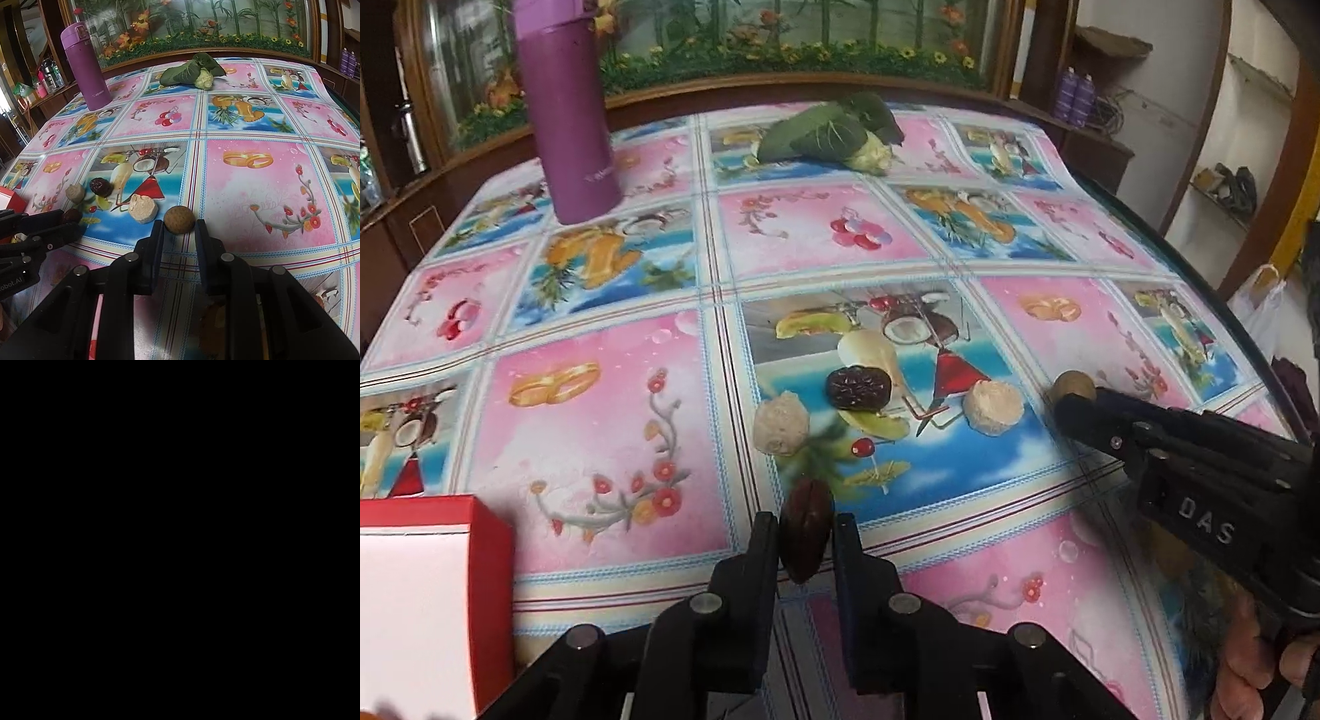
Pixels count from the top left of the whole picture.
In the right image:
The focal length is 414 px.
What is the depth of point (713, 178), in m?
0.322
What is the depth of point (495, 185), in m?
0.341
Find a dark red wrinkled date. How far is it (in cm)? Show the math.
Pixel: (806, 531)
Edge pixels: (799, 584), (812, 479)
Size in pixels = sqrt((812 - 799)**2 + (584 - 479)**2) = 106 px
True size ~ 3.3 cm
Depth = focal length * true size / size in pixels = 414 * 3.3 / 106 = 12.9 cm
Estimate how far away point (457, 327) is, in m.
0.206
